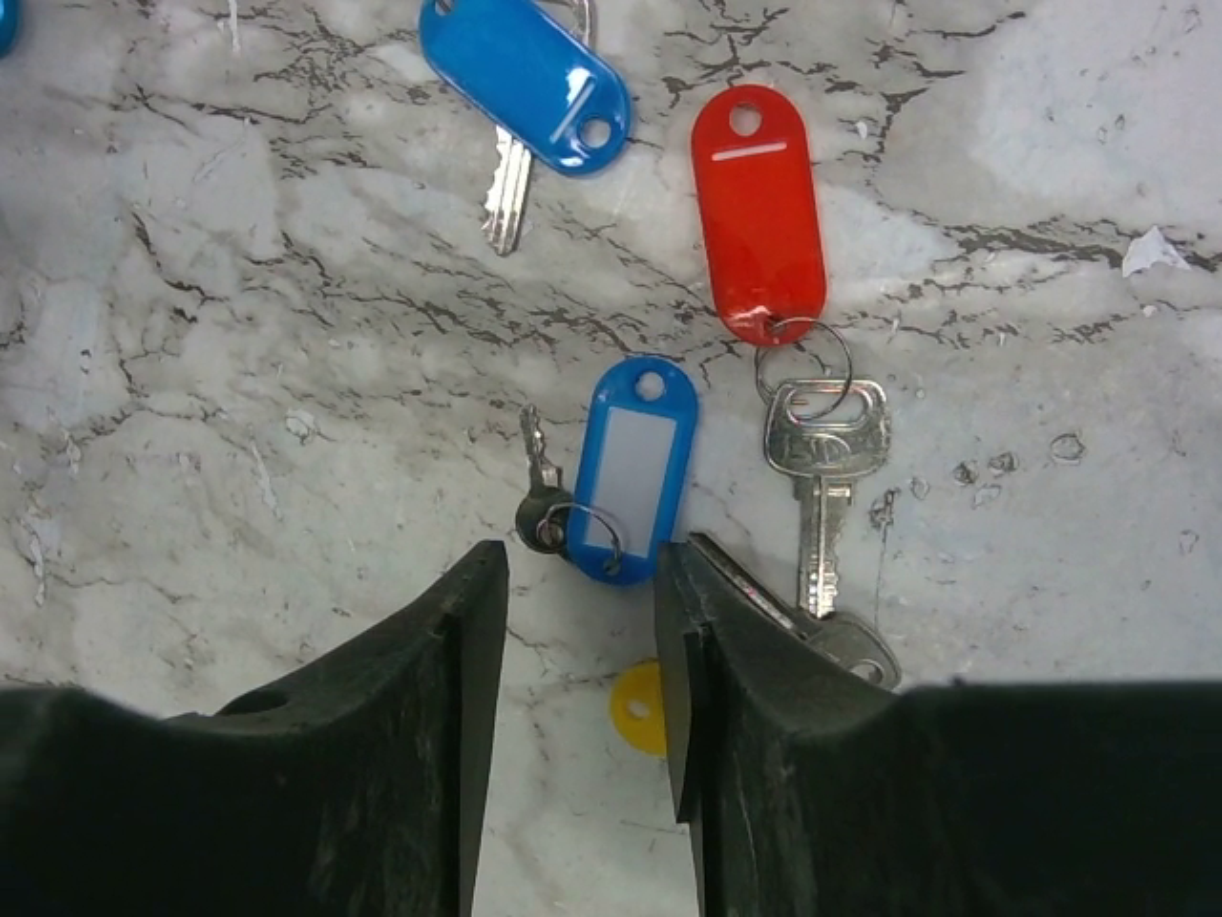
> Reading this image like a line of Arabic text, which would you reach first, the blue-tagged key at (503, 52) or the bare silver key at (825, 453)?
The bare silver key.
> To keep a tool well away from the bare silver key at (825, 453), on which side of the blue-tagged key at (503, 52) should it wait, left or right in the image?
Left.
